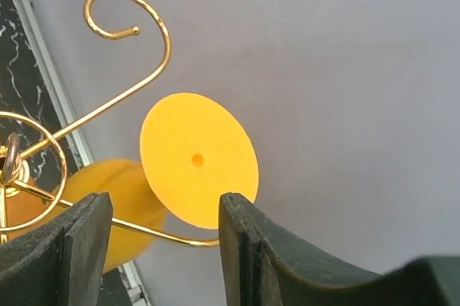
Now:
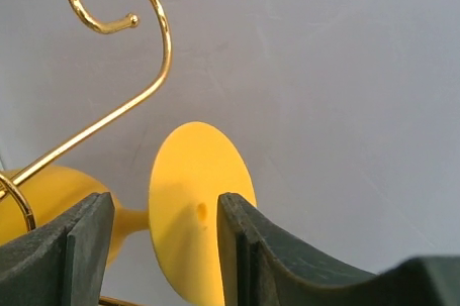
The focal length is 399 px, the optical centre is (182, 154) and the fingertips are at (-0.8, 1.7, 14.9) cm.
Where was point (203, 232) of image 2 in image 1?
[200, 174]
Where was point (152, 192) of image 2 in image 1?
[143, 150]
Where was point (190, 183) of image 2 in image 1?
[183, 137]
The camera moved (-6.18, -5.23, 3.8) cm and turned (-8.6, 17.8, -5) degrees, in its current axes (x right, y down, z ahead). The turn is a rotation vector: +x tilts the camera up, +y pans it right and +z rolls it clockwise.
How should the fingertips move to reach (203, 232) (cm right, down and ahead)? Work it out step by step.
Match in image 1: (200, 174)
Lens distortion: small
Without the rotation = (200, 174) rotated by (8.6, -17.8, 5) degrees = (74, 109)
Shift in x = 74 - 203 = -129 px
Pixels from centre = 74 - 182 = -108 px
Depth = (focal length * move right - pixels from centre * move ahead) / shift = (399 * (-6.18) - (-108) * 3.8) / (-129) = (-2465.82 - (-410.4)) / (-129) = -2055.42 / (-129) = 15.9 cm
Right of the camera = (x - centre x) * depth / focal length = (203 - 182) * 15.9 / 399 = 0.8 cm
Down from the camera = (y - centre y) * depth / focal length = (232 - 154) * 15.9 / 399 = 3.1 cm
From the fingertips = (right, down, depth) - fingertips = (0.8, 3.1, 15.9) - (-0.8, 1.7, 14.9) = (1.6, 1.4, 1.0) cm
Between the fingers? maybe
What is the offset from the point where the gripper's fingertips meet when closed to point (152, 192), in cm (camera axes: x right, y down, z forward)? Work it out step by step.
Match in image 1: (143, 150)
Lens distortion: small
Without the rotation = (143, 150) rotated by (8.6, -17.8, 5) degrees = (11, 77)
Shift in x = 11 - 152 = -141 px
Pixels from centre = 11 - 182 = -171 px
Depth = (focal length * move right - pixels from centre * move ahead) / shift = (399 * (-6.18) - (-171) * 3.8) / (-141) = (-2465.82 - (-649.8)) / (-141) = -1816.02 / (-141) = 12.9 cm
Right of the camera = (x - centre x) * depth / focal length = (152 - 182) * 12.9 / 399 = -1.0 cm
Down from the camera = (y - centre y) * depth / focal length = (192 - 154) * 12.9 / 399 = 1.2 cm
From the fingertips = (right, down, depth) - fingertips = (-1.0, 1.2, 12.9) - (-0.8, 1.7, 14.9) = (-0.2, -0.5, -2.0) cm
Between the fingers? no
